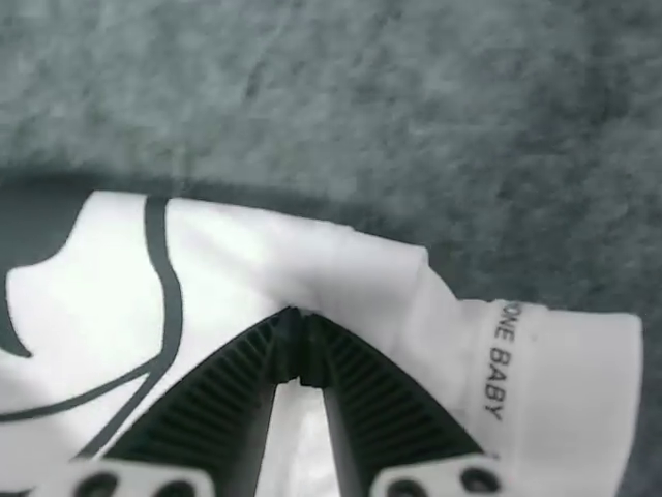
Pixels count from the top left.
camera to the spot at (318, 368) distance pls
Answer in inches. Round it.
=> ~5 in.
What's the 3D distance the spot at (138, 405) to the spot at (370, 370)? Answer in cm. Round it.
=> ~8 cm.
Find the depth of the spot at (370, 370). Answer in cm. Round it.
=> ~11 cm.
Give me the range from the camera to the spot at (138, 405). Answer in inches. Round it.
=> ~6 in.
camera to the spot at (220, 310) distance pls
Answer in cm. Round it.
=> ~14 cm.
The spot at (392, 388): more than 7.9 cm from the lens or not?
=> Yep.
